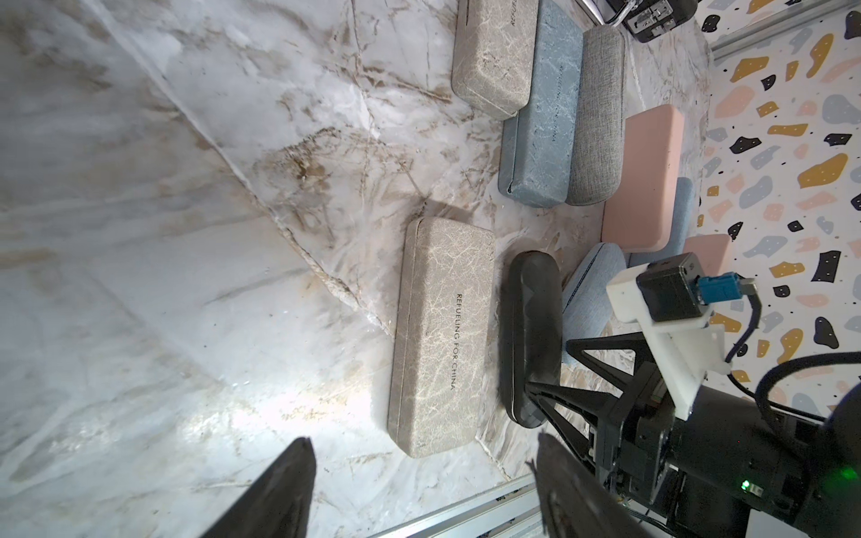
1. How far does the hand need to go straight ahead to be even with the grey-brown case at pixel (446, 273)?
0.129 meters
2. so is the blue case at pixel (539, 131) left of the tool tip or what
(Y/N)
N
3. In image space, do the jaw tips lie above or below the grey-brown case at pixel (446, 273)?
below
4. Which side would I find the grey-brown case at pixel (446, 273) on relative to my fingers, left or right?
right
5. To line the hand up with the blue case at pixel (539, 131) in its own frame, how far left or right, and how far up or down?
right: 0.100 meters; up: 0.077 meters
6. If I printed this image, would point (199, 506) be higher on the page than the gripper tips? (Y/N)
N
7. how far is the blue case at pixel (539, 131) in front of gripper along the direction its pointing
0.227 meters
